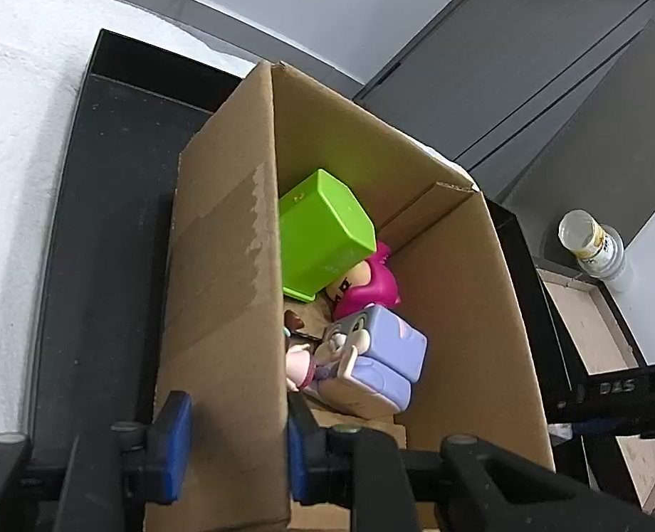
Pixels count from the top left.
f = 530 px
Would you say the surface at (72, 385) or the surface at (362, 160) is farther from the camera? the surface at (362, 160)
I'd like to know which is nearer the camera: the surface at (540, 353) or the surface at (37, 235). the surface at (37, 235)
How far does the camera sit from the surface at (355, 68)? ~157.4 cm
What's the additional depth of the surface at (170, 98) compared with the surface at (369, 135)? ~6.0 cm
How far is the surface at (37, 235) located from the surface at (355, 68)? ~149.6 cm
